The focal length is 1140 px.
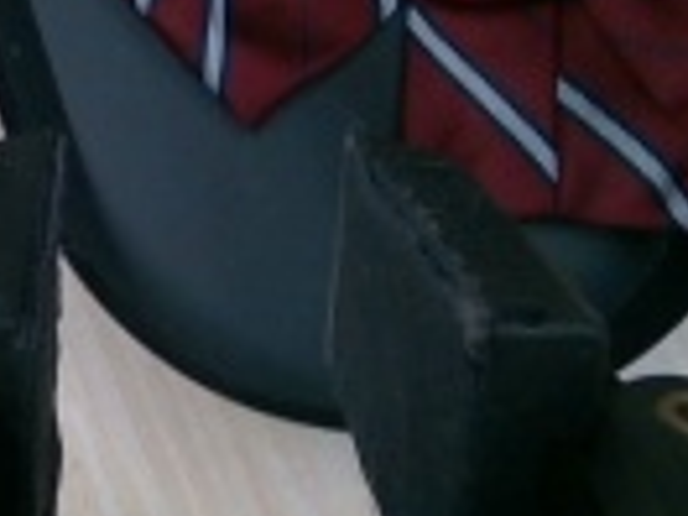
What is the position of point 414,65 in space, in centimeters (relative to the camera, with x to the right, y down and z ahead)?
(1.4, -4.1, 24.8)

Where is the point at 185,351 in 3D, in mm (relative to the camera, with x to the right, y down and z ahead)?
(-34, 20, 243)

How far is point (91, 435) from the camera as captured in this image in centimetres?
24.2

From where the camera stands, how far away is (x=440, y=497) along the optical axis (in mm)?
79

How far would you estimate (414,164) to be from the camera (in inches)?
3.70

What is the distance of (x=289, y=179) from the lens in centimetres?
24.8

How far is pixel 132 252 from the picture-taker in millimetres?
242

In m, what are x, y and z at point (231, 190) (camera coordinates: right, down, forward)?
(-0.025, -0.015, 0.246)

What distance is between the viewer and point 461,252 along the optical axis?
8.0 cm

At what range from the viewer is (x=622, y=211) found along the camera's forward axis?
0.248 meters

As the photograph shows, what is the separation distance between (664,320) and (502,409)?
173 mm

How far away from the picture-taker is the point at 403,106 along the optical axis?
250 millimetres

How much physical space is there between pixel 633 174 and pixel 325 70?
65 millimetres

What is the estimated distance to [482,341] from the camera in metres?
0.073
